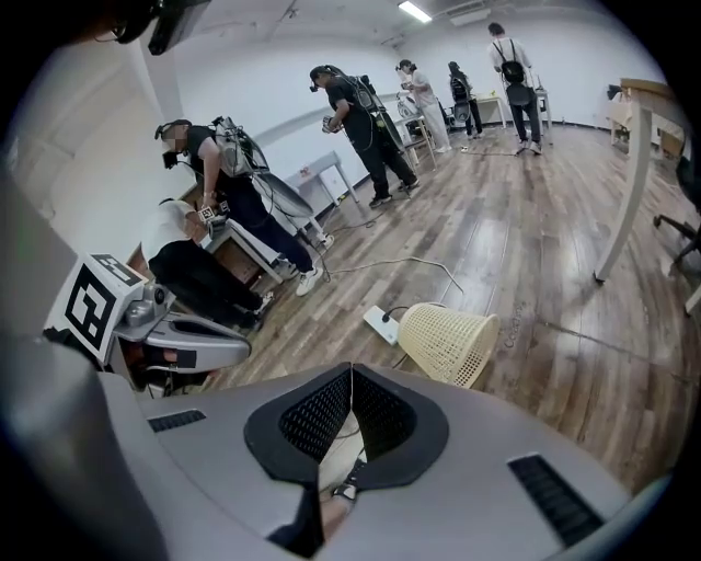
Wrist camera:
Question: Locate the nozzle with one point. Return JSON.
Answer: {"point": null}

Question: For the log: distance between point [367, 240] and point [481, 247], in mm? Return JSON.
Answer: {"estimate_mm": 841}

Question: Locate a white power strip with one point. Return JSON.
Answer: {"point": [379, 321]}

Question: Any wastebasket in view? Return JSON.
Answer: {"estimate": true}

Question: How far into the scene is point [338, 227], counting from the camera, in mm? Return JSON.
Answer: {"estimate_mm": 1835}

